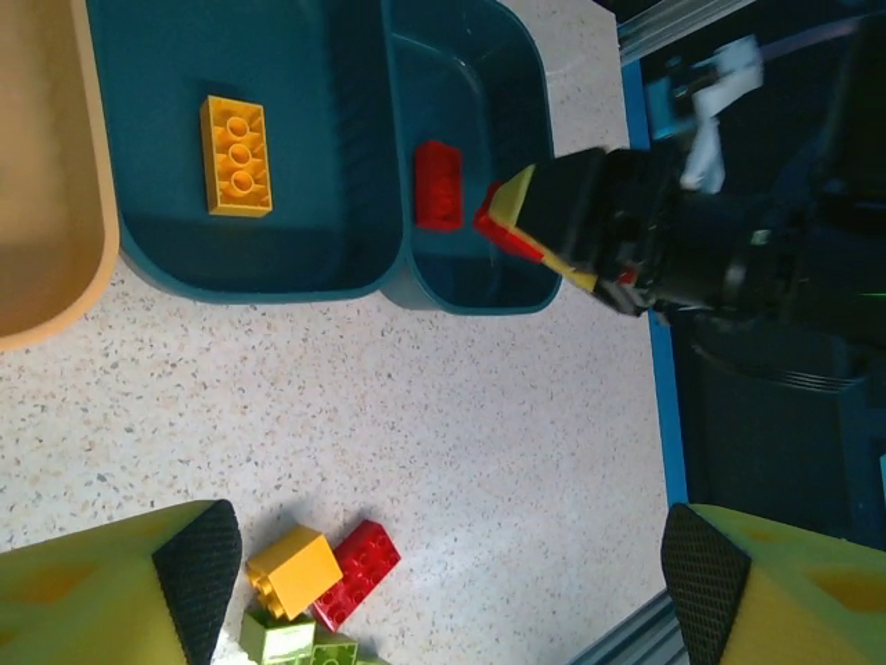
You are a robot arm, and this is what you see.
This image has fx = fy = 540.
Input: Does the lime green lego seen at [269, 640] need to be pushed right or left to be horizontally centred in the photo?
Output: right
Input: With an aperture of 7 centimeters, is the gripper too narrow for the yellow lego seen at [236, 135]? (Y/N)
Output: N
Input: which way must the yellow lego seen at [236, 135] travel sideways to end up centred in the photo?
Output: right
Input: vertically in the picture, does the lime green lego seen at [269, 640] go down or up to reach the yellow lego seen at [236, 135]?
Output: up
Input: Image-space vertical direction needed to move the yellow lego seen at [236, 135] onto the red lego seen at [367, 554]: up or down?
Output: down
